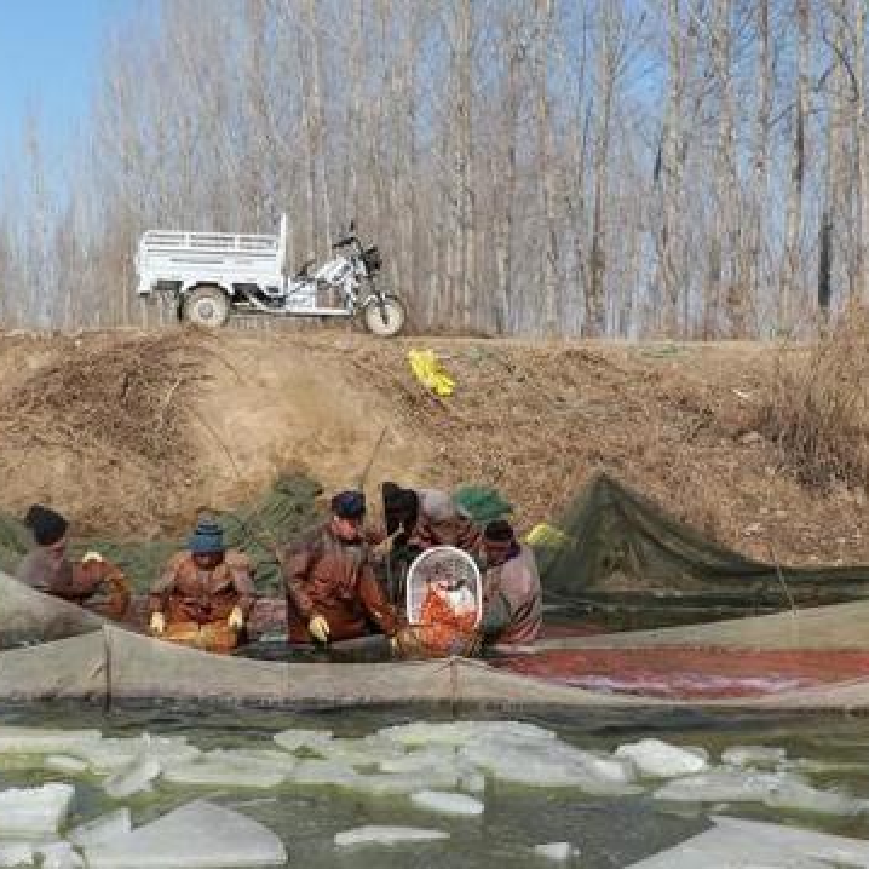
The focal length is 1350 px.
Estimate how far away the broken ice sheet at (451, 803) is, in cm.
614.1
